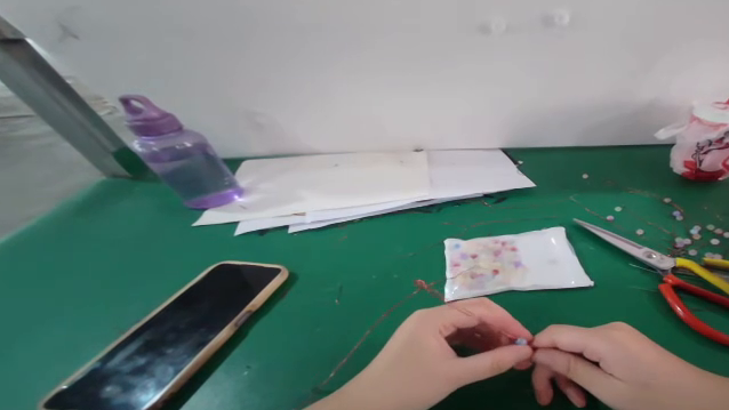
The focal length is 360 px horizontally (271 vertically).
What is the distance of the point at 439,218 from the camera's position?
44.6cm

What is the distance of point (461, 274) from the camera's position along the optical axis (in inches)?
13.83

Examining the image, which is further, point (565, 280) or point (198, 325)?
point (198, 325)

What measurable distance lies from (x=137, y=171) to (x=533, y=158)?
0.620m

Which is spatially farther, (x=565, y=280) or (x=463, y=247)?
(x=463, y=247)

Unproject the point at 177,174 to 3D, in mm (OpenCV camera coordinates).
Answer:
(-213, -52, 567)

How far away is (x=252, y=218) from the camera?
1.767 ft

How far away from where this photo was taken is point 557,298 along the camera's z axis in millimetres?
295

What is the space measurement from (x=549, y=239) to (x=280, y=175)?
417 millimetres

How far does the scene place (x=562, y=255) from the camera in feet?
1.085

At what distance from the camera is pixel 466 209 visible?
450mm

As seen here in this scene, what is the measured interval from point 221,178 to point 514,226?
1.301ft

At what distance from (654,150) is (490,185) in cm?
32.3

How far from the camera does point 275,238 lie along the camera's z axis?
19.22 inches

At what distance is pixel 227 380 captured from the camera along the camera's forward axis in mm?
333

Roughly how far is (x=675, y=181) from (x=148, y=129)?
2.214ft

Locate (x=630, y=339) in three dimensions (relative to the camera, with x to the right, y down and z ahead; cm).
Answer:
(16.2, 11.5, 18.6)

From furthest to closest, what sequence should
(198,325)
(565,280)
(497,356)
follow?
(198,325) → (565,280) → (497,356)

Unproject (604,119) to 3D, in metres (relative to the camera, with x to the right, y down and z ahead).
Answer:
(0.376, -0.185, 0.481)

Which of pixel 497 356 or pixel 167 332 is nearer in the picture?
pixel 497 356

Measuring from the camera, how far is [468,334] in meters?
0.264

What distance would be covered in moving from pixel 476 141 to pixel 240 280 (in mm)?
414

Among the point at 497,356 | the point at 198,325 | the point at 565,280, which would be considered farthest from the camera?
the point at 198,325
